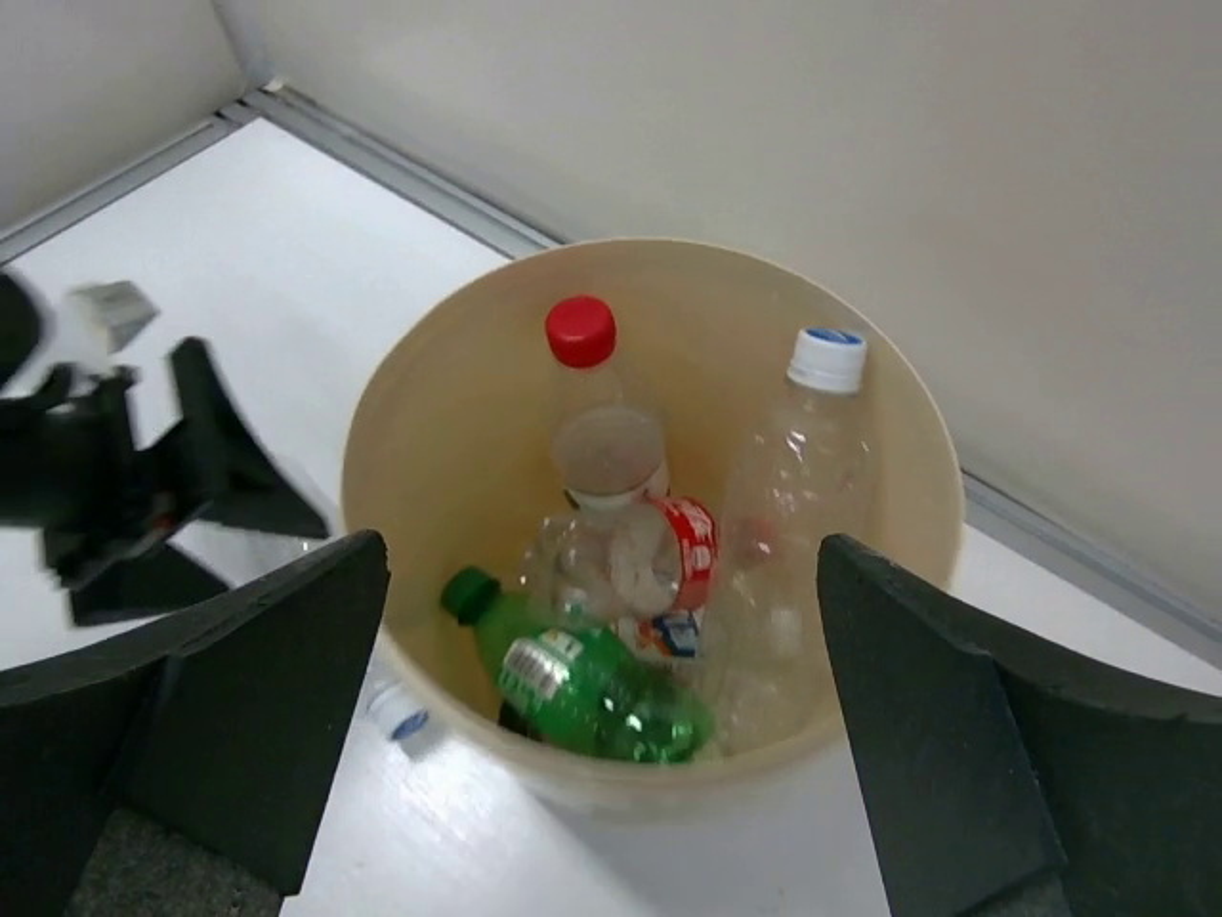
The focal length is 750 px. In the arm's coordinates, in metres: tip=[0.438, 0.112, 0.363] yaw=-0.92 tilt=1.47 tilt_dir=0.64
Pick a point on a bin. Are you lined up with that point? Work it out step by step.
Bin: pixel (447, 469)
Going straight down, the gripper lands at: (599, 818)
Offset right in the picture ≈ -0.075 m
Offset up in the picture ≈ 0.126 m
Picture right, in the arm's axes = (cos(yaw), sin(yaw)) = (cos(-0.92), sin(-0.92)) = (0.606, -0.796)
Picture up, in the arm's axes = (-sin(yaw), cos(yaw)) = (0.796, 0.606)
Move = offset right × picture right + offset up × picture up = -0.075 × (0.606, -0.796) + 0.126 × (0.796, 0.606) = (0.055, 0.136) m
New position = tip + move = (0.438, 0.112) + (0.055, 0.136) = (0.493, 0.248) m
Distance to move = √(0.055² + 0.136²) = 0.147 m
Lined up (within 0.02 m)? 0.147 ≥ 0.02, so no
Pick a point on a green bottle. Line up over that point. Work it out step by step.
Green bottle: pixel (579, 686)
Going straight down, the gripper lands at: (599, 818)
Offset right in the picture ≈ -0.009 m
Offset up in the picture ≈ 0.037 m
Picture right, in the arm's axes = (cos(yaw), sin(yaw)) = (cos(-0.92), sin(-0.92)) = (0.606, -0.796)
Picture up, in the arm's axes = (-sin(yaw), cos(yaw)) = (0.796, 0.606)
Move = offset right × picture right + offset up × picture up = -0.009 × (0.606, -0.796) + 0.037 × (0.796, 0.606) = (0.024, 0.030) m
New position = tip + move = (0.438, 0.112) + (0.024, 0.030) = (0.462, 0.142) m
Distance to move = √(0.024² + 0.030²) = 0.038 m
Lined up already (within 0.02 m)? 0.038 ≥ 0.02, so no
